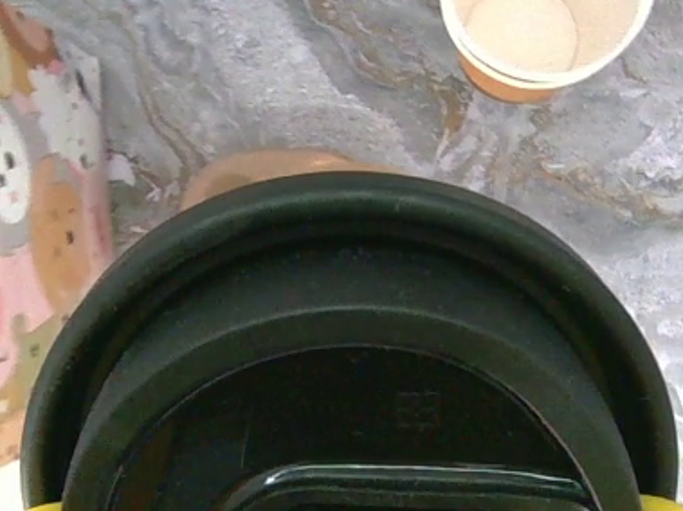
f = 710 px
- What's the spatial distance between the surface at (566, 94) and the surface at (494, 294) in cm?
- 35 centimetres.
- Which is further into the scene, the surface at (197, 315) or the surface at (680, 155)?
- The surface at (680, 155).
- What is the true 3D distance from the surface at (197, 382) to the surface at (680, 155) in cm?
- 38 centimetres.
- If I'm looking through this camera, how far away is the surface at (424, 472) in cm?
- 8 centimetres.
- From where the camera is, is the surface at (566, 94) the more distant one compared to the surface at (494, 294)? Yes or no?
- Yes.
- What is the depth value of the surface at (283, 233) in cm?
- 8 centimetres.
